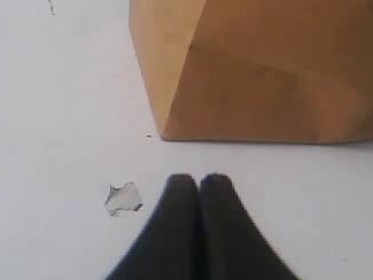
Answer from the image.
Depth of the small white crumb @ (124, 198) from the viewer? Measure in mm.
318 millimetres
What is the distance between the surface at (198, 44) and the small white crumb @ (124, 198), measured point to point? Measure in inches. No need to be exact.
4 inches
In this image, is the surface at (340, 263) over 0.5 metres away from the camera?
nope
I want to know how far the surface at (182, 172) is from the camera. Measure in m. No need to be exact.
0.34 metres
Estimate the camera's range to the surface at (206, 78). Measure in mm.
319 millimetres
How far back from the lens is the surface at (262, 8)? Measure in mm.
279 millimetres
